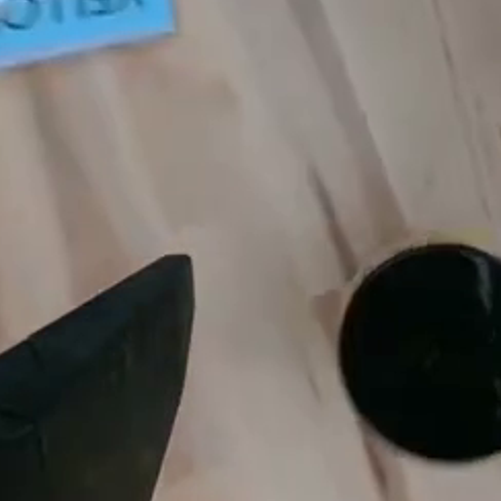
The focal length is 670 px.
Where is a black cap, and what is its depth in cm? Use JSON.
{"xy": [446, 352], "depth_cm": 13.3}
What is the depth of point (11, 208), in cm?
26.6
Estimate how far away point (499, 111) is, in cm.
24.6
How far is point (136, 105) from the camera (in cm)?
26.3
